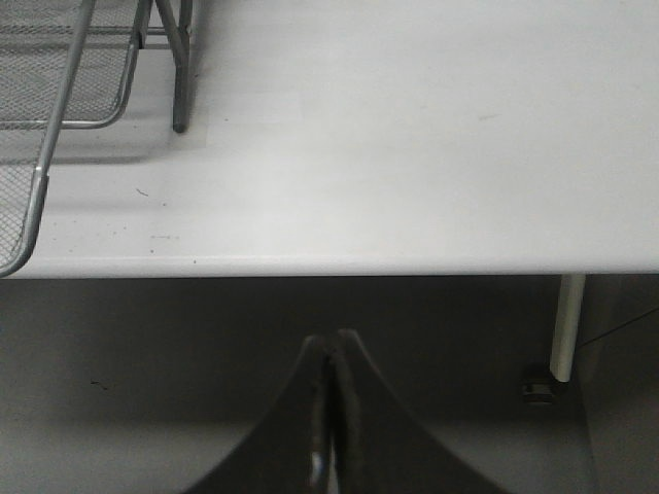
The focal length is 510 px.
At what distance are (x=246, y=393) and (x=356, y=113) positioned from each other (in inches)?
31.23

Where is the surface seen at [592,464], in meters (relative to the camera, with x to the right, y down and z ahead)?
(0.508, 0.438, 0.975)

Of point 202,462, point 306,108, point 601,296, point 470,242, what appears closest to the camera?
point 470,242

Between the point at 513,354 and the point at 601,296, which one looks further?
the point at 513,354

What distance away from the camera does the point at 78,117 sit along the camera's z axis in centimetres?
35.8

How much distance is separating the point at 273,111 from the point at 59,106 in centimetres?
17.9

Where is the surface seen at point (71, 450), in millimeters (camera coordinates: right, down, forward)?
(-508, 429, 1021)

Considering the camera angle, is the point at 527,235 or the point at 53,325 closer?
the point at 527,235

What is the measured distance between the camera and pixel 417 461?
0.212 ft

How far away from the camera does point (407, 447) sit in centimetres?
6.8

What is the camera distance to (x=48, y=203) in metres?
0.381

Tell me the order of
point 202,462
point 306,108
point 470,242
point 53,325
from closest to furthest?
point 470,242 < point 306,108 < point 202,462 < point 53,325

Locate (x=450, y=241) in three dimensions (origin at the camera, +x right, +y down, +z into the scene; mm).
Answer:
(89, 4, 363)

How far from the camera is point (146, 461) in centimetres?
100.9

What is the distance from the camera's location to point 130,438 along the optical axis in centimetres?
102.5

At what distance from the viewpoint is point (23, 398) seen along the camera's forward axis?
1.063 meters

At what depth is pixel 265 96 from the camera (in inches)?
16.44

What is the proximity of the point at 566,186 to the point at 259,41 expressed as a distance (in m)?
0.277

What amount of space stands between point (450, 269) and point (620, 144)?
0.169 metres

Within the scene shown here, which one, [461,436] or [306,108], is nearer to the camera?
[306,108]

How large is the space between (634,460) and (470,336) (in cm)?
37.1

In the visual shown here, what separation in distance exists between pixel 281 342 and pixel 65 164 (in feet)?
2.476

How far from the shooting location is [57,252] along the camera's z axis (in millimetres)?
365
